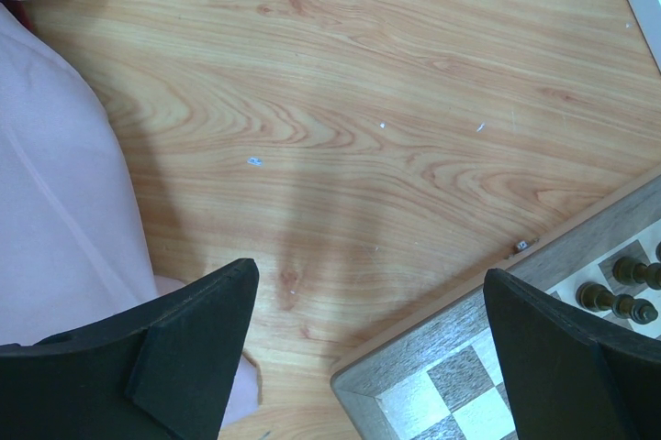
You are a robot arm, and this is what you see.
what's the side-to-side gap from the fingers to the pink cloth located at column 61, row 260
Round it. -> 15cm left
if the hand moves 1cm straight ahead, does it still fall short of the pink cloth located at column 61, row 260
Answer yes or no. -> Yes
